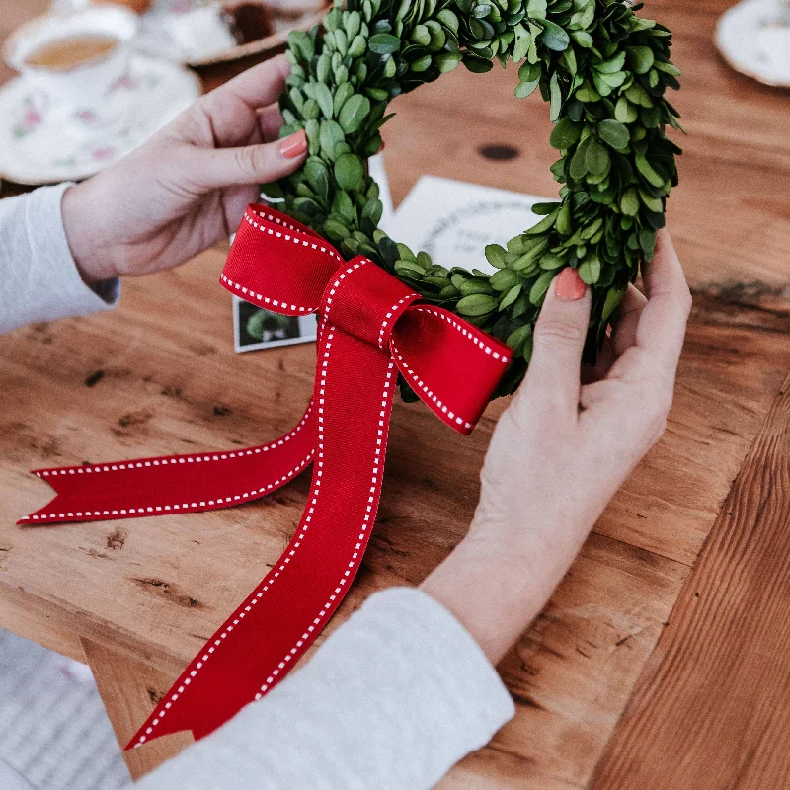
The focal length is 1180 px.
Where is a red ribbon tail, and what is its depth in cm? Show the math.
Location: (305, 555)
Edge pixels: (201, 736), (391, 359)
Size in pixels = √((391 - 201)² + (736 - 359)²) = 422 px
Real size ≈ 18.5 cm
Distance from the camera = focal length · real size / size in pixels = 1180 · 18.5 / 422 = 51.7 cm
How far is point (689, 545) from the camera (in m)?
0.52
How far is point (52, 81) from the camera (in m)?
0.78
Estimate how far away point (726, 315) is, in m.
0.62
